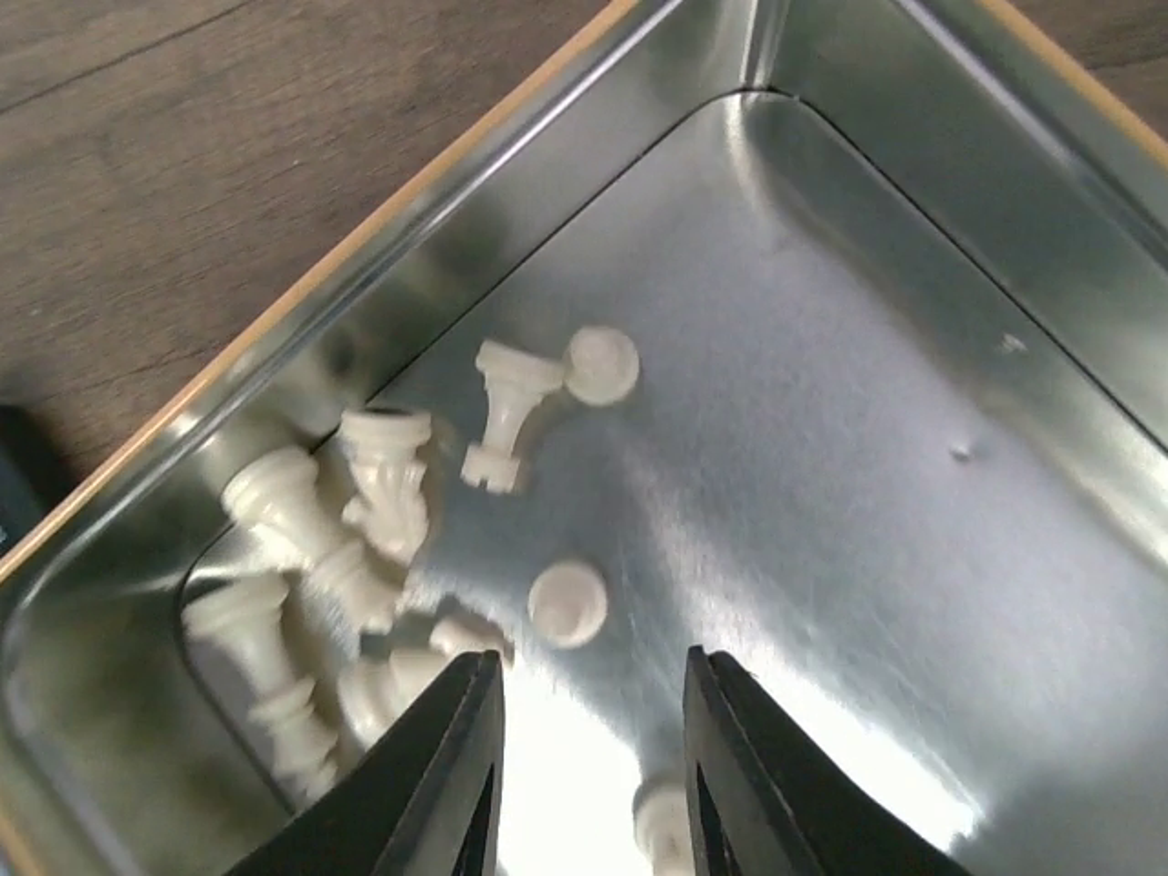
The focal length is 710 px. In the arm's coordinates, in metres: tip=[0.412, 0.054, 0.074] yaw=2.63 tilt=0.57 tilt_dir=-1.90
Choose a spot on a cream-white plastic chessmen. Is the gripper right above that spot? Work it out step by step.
Cream-white plastic chessmen: pixel (365, 530)
Where the gripper would land: (620, 637)
Gap right in the picture ≈ -0.051 m
Gap up in the picture ≈ 0.021 m
Picture right, in the arm's axes = (cos(yaw), sin(yaw)) = (cos(2.63), sin(2.63)) = (-0.872, 0.490)
Picture up, in the arm's axes = (-sin(yaw), cos(yaw)) = (-0.490, -0.872)
Move = gap right · picture right + gap up · picture up = -0.051 · (-0.872, 0.490) + 0.021 · (-0.490, -0.872) = (0.034, -0.043) m
Goal = tip + move = (0.412, 0.054) + (0.034, -0.043) = (0.446, 0.011) m
Length of the move = √(0.034² + (-0.043)²) = 0.055 m
Lined up (within 0.02 m)? 0.055 ≥ 0.02, so no
